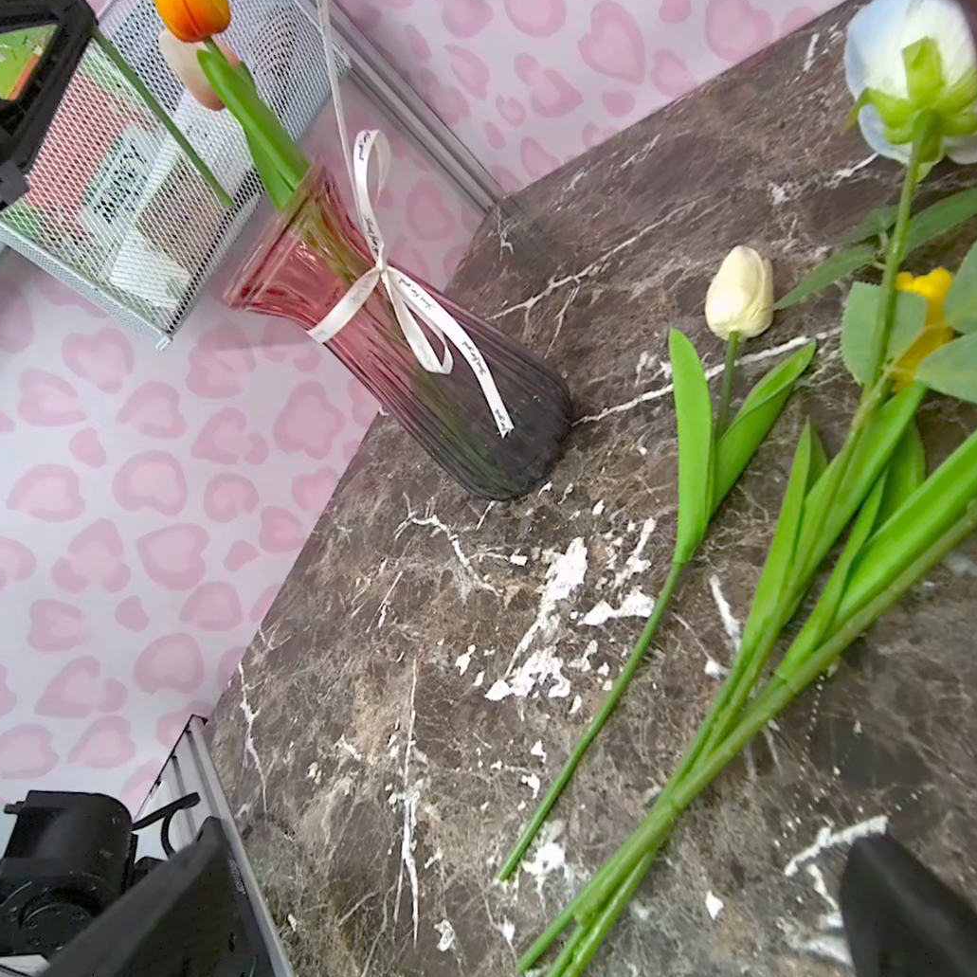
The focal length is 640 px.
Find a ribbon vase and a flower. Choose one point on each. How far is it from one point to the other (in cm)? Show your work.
Ribbon vase: at (413, 333), depth ≈ 37.0 cm
Flower: at (735, 309), depth ≈ 34.0 cm
Difference across the image ≈ 17.7 cm
Depth difference = 37.0 - 34.0 = 3.0 cm
Total distance = √(difference across the image² + depth difference²) = √(17.7² + 3.0²) = 18.0 cm
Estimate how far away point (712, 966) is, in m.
0.222
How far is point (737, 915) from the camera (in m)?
0.224
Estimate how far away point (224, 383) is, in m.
0.744
